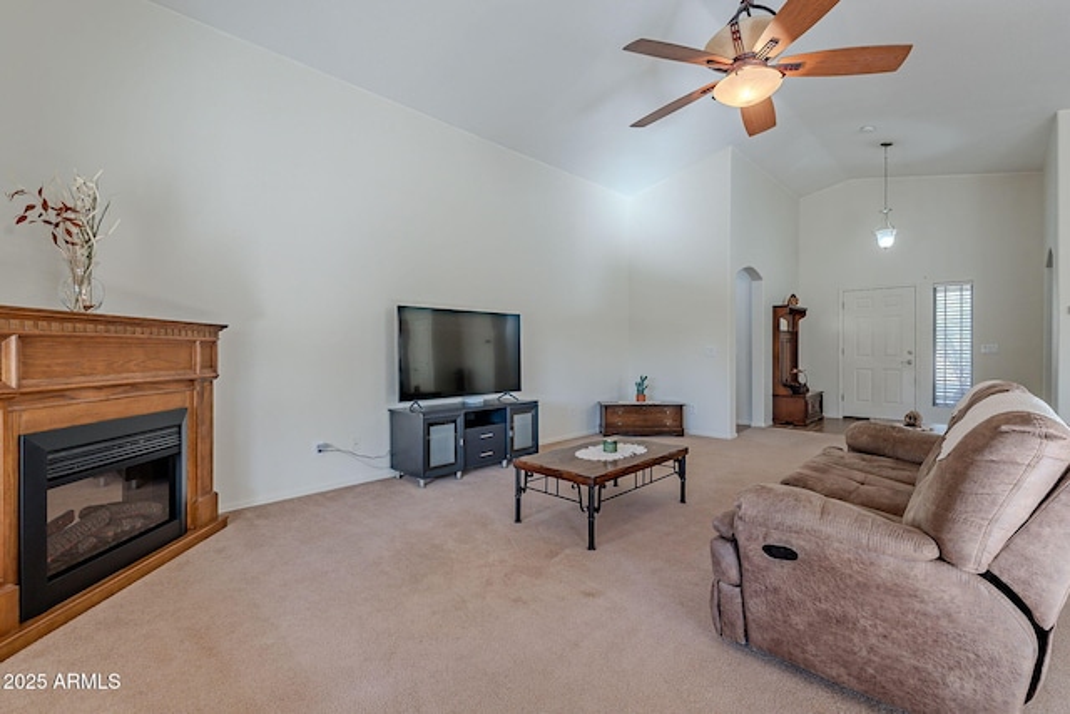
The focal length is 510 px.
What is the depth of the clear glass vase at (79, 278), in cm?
245.1
